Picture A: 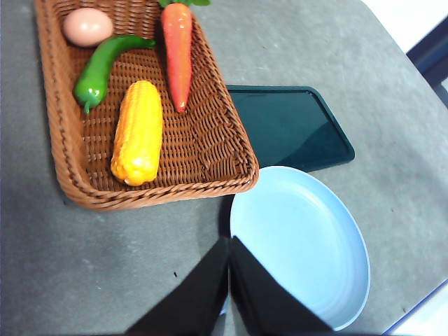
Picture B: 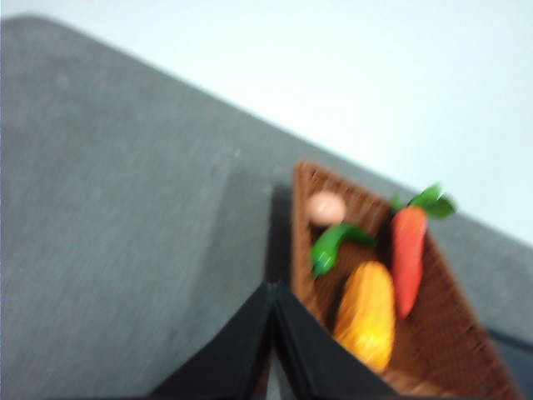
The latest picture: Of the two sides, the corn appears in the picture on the right.
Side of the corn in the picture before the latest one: left.
